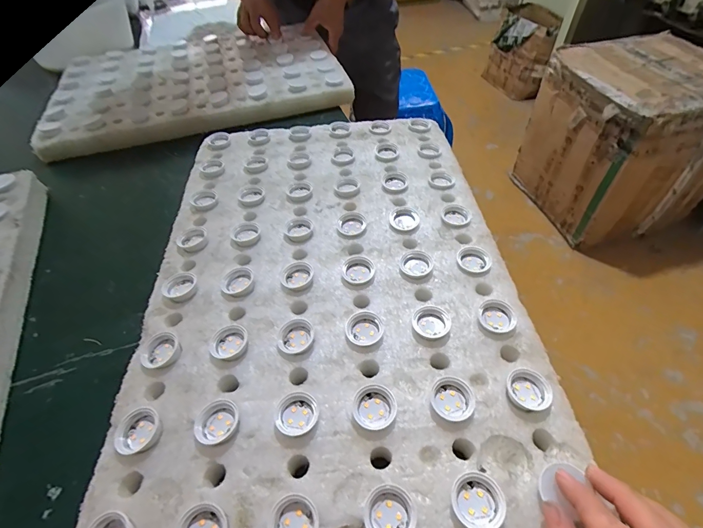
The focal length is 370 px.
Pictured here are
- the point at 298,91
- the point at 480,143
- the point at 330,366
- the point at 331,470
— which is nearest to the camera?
the point at 331,470

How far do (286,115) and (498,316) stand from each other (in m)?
0.543

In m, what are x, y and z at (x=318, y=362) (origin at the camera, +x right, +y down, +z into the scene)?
(-0.029, 0.087, 0.327)

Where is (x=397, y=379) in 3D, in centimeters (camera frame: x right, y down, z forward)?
(3.9, 9.8, 31.3)

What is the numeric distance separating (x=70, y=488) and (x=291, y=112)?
62.2cm

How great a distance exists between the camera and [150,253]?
0.601 m

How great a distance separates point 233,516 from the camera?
255mm

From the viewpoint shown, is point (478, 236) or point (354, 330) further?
point (478, 236)

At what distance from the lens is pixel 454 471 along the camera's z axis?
0.266 meters

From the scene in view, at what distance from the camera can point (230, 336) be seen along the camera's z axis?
347 millimetres

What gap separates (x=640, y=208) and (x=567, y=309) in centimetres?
45.1

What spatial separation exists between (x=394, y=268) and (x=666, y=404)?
1164 mm

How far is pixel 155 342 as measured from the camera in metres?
0.343

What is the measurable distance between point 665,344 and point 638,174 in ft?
1.819

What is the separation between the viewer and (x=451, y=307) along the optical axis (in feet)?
1.168

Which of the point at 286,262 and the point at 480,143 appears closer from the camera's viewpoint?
the point at 286,262

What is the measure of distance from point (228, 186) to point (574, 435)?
46.7 cm

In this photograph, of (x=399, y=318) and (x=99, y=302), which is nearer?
(x=399, y=318)

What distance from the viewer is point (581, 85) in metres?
1.263

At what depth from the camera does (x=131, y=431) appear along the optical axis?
11.65 inches

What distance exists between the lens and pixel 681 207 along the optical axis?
54.23 inches

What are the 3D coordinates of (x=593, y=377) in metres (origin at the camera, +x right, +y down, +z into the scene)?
(0.736, 0.345, 1.122)

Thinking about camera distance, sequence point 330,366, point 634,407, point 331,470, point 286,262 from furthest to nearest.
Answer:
point 634,407 → point 286,262 → point 330,366 → point 331,470
